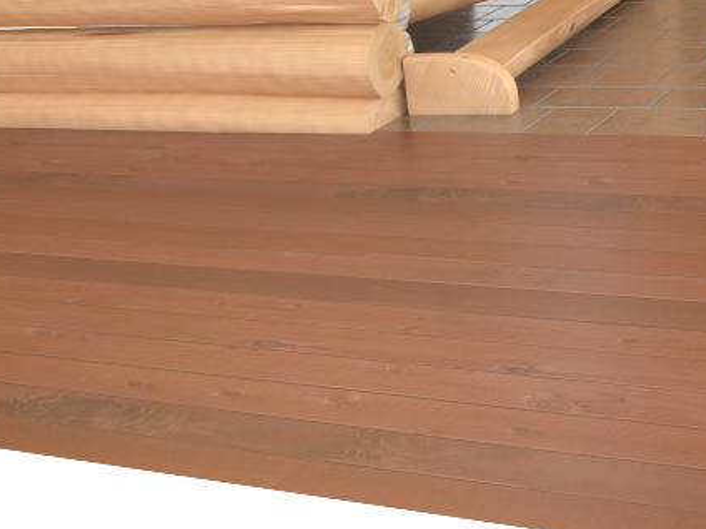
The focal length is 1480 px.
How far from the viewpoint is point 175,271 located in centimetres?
507

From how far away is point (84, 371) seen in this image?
4.32 meters

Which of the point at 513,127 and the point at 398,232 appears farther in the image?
the point at 513,127

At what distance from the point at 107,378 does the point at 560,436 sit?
1394 mm

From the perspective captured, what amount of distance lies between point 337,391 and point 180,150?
2959mm

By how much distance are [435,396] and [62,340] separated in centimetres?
134

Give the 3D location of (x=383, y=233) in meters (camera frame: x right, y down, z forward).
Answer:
(0.11, -0.11, 5.18)

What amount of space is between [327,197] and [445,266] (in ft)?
3.43

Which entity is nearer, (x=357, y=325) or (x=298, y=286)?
(x=357, y=325)

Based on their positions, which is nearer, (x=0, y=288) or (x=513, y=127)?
(x=0, y=288)

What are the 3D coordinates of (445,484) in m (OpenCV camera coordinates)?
(0.21, 0.50, 3.38)

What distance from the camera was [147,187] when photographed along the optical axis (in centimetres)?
616

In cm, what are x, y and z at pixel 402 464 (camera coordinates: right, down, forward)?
(12, 47, 350)

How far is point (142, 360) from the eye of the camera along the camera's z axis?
4.34 meters

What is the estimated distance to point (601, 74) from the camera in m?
7.12

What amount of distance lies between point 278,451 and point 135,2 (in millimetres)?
3813

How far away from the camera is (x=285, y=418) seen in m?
3.83

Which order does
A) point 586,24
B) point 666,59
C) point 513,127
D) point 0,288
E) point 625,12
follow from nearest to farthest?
point 0,288 < point 513,127 < point 666,59 < point 586,24 < point 625,12

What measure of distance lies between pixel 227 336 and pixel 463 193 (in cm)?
143

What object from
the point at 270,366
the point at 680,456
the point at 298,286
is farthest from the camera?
the point at 298,286

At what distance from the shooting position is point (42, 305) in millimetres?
4917

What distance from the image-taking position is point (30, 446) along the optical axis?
3.87 meters

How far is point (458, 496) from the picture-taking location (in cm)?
332
